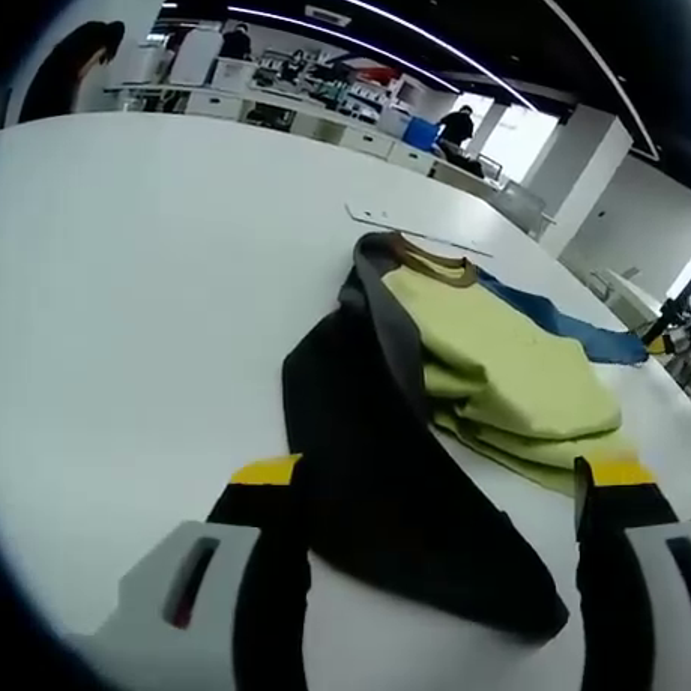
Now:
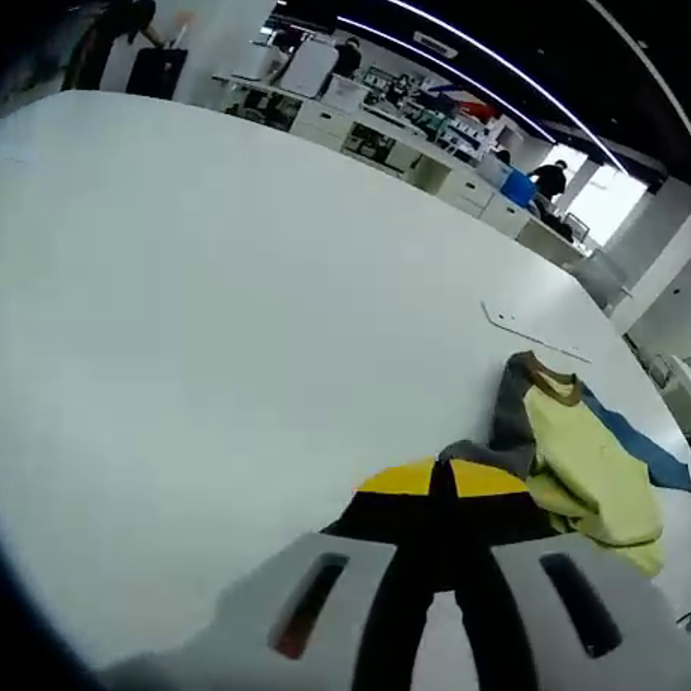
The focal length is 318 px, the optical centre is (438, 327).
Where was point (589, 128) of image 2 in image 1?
[492, 71]
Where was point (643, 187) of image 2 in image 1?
[554, 120]
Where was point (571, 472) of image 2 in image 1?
[441, 333]
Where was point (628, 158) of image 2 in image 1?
[535, 94]
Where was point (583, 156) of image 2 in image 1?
[489, 101]
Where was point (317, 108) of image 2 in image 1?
[206, 95]
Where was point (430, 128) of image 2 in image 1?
[328, 98]
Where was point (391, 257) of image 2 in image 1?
[242, 179]
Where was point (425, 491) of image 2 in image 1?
on the gripper
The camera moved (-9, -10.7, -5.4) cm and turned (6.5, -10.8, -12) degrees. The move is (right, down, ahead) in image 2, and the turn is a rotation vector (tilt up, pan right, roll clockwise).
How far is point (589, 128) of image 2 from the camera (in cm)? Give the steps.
In image 1: (492, 71)
Lens distortion: too large to triangulate
Estimated depth ≈ 422.6 cm
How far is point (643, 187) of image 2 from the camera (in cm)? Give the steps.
In image 1: (554, 120)
Lens distortion: too large to triangulate
Estimated depth ≈ 450.0 cm
